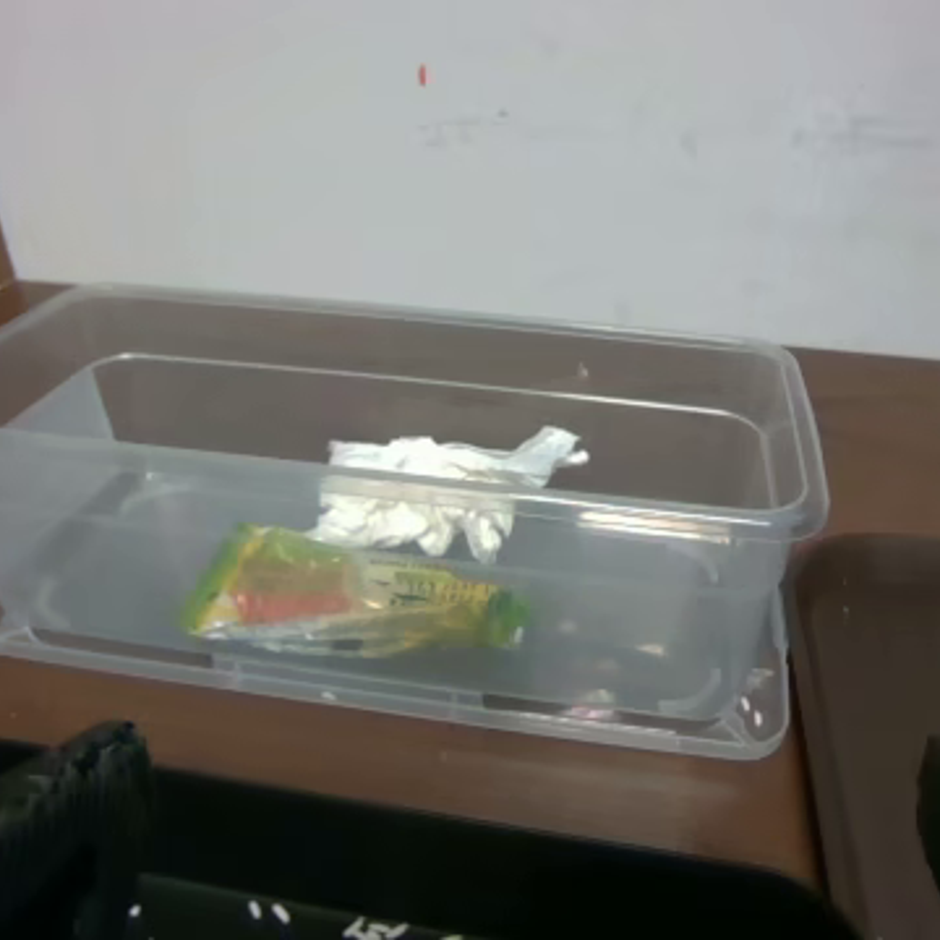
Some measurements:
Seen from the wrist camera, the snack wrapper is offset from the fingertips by 3.4 inches left.
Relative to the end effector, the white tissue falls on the left.
